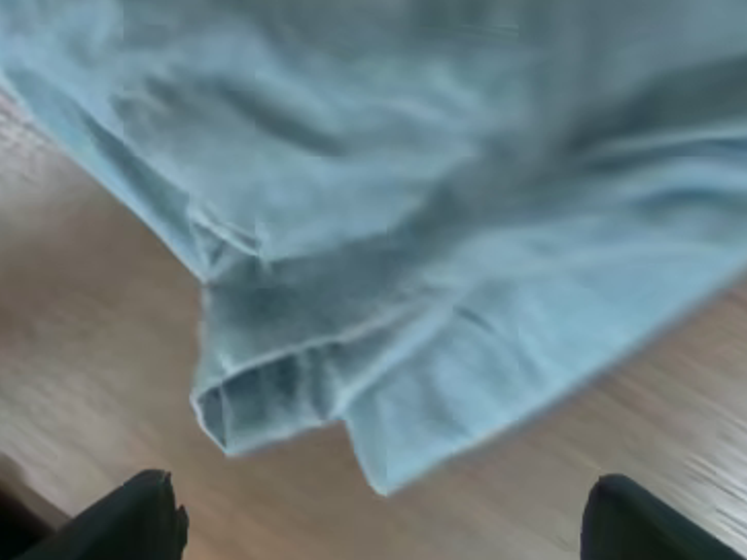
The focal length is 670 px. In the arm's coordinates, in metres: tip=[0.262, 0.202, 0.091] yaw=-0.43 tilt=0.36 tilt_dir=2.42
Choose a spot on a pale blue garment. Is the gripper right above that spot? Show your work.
Pale blue garment: pixel (466, 116)
Going straight down, the gripper lands at: (493, 303)
Gap right in the image ≈ -0.005 m
Gap up in the image ≈ 0.048 m
Image right, in the arm's axes = (cos(yaw), sin(yaw)) = (cos(-0.43), sin(-0.43)) = (0.909, -0.417)
Image up, in the arm's axes = (-sin(yaw), cos(yaw)) = (0.417, 0.909)
Move = gap right · image right + gap up · image up = -0.005 · (0.909, -0.417) + 0.048 · (0.417, 0.909) = (0.015, 0.046) m
New position = tip + move = (0.262, 0.202) + (0.015, 0.046) = (0.277, 0.248) m
Length of the move = √(0.015² + 0.046²) = 0.048 m
Lined up (within 0.02 m)? 0.048 ≥ 0.02, so no
